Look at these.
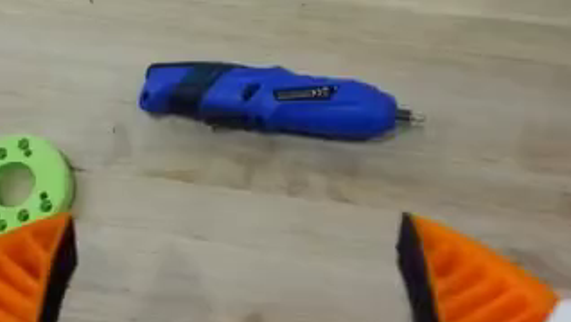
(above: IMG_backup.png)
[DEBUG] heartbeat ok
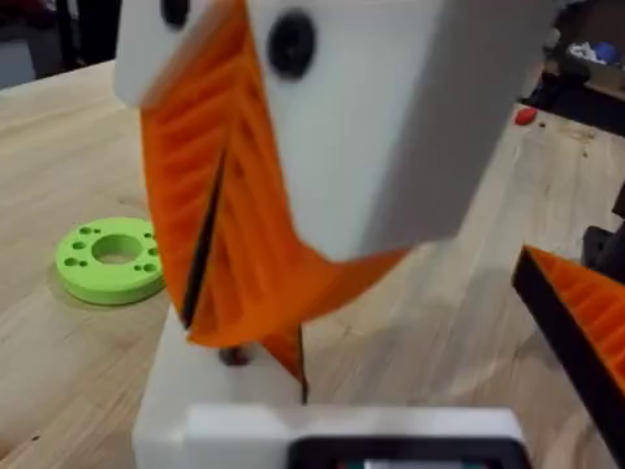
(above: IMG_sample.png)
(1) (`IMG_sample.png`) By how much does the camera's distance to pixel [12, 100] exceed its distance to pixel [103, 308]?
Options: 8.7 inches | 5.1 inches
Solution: 8.7 inches
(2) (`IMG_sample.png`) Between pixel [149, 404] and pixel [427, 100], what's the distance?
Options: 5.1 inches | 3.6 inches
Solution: 3.6 inches
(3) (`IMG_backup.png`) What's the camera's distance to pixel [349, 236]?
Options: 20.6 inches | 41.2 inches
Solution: 20.6 inches
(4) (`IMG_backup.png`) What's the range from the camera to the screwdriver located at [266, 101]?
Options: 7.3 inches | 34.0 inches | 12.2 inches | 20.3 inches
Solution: 20.3 inches
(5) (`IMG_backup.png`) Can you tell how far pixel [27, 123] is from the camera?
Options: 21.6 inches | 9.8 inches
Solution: 21.6 inches
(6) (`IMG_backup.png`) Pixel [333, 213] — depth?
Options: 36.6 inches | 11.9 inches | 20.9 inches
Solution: 20.9 inches
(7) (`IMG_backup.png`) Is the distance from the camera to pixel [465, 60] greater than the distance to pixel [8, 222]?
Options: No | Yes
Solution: Yes
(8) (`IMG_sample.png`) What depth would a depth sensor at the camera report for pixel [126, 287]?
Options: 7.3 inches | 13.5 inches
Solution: 13.5 inches
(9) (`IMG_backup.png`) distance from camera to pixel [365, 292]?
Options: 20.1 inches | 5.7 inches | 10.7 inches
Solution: 20.1 inches
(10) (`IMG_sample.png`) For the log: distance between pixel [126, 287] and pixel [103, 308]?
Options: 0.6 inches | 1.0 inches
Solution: 1.0 inches
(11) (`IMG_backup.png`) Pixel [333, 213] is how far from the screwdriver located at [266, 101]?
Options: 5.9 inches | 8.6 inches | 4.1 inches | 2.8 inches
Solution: 4.1 inches
